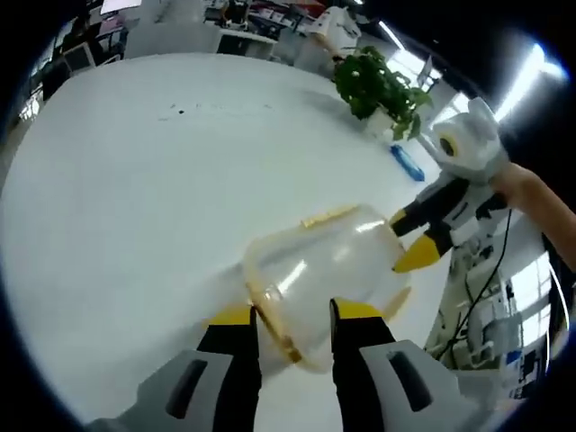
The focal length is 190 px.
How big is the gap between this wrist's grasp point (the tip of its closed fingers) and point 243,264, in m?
0.082

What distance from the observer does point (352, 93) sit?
517 millimetres

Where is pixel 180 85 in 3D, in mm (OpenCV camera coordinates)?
(-278, -319, 325)

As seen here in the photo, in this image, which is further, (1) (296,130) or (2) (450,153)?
(1) (296,130)

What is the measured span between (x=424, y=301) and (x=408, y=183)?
39.8 centimetres

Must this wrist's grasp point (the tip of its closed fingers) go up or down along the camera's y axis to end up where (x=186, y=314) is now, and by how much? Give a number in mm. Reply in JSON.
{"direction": "down", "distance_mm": 39}

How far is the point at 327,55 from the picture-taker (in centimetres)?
93.3

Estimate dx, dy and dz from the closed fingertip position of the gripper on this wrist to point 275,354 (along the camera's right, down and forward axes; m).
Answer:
(-0.015, 0.085, 0.027)

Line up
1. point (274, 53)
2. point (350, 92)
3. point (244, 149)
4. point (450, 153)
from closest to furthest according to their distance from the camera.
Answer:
point (450, 153) → point (244, 149) → point (350, 92) → point (274, 53)

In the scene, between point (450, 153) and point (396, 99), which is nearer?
point (450, 153)

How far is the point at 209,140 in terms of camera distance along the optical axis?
26.2cm

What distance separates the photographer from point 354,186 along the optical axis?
0.362 meters

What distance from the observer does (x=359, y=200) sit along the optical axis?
346 millimetres

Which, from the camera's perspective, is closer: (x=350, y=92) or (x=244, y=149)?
(x=244, y=149)

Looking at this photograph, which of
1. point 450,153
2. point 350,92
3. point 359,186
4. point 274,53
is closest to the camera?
point 450,153

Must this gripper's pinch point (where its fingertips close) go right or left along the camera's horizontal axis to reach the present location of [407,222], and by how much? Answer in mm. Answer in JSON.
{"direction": "right", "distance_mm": 146}

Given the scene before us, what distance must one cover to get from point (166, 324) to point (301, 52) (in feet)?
5.032

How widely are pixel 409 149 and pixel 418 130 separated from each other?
1.346ft

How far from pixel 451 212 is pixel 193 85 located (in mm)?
560

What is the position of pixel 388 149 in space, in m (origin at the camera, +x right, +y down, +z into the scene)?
(0.361, -0.252, 0.634)

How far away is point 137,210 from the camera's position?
0.526ft

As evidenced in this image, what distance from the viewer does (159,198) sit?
7.14 inches

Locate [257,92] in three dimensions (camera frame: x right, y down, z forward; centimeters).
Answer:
(-9.8, -33.9, 43.8)

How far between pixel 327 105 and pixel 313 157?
39.2 centimetres

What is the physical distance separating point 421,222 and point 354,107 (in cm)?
49.4

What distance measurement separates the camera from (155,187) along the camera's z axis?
0.184 m

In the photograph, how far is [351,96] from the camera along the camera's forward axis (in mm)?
530
